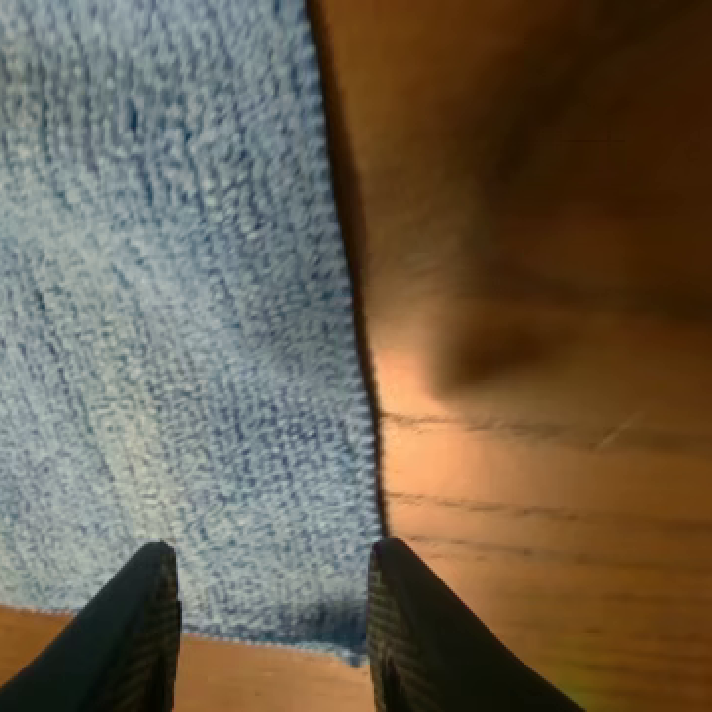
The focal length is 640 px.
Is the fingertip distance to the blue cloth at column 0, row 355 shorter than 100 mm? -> Yes
